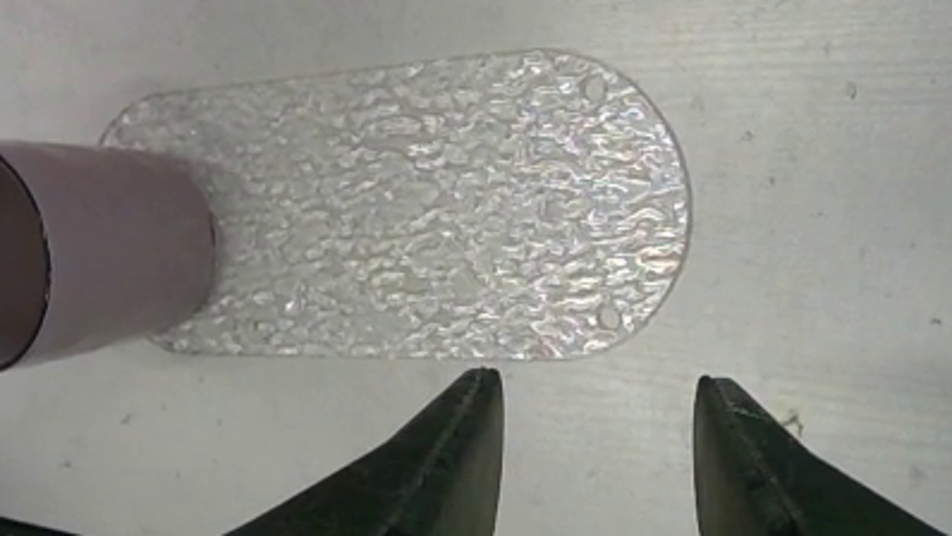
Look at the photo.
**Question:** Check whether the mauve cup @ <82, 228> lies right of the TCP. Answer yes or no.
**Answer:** No.

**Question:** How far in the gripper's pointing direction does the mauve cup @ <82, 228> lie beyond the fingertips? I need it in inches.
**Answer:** Around 6.0in.

